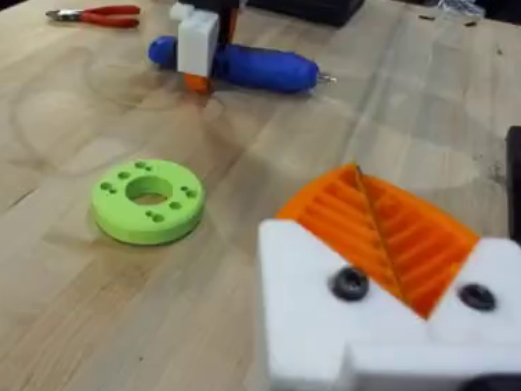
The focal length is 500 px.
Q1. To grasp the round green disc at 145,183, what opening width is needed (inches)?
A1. Looks like 3.3 inches.

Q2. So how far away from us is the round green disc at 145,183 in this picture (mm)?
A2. The round green disc at 145,183 sits about 416 millimeters away.

